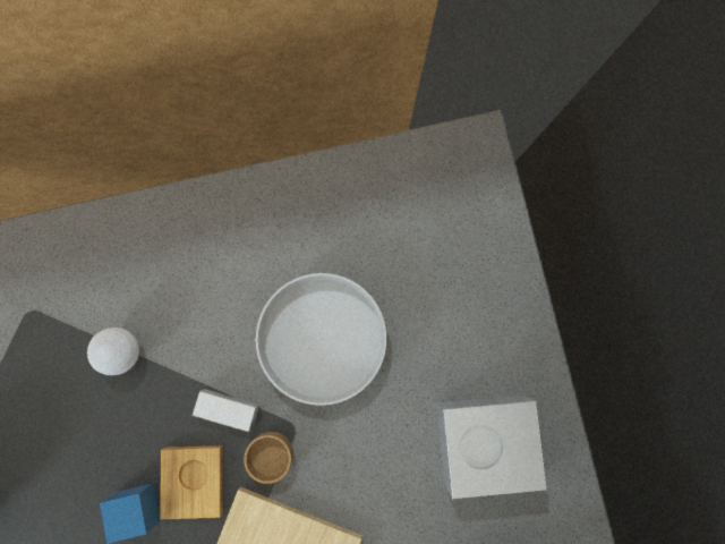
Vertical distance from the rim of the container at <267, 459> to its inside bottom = 18 mm
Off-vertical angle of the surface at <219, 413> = 90 degrees
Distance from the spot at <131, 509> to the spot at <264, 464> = 116 mm
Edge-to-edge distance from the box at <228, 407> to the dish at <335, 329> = 26 mm
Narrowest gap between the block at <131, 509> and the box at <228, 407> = 74 mm
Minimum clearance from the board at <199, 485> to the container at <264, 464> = 24 mm
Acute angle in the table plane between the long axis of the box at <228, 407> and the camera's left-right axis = 16 degrees
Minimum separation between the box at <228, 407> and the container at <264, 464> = 8 mm
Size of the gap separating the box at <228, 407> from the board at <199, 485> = 22 mm
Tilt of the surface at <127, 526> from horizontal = 0 degrees
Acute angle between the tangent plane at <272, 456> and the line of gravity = 90 degrees
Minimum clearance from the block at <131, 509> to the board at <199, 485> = 4 mm
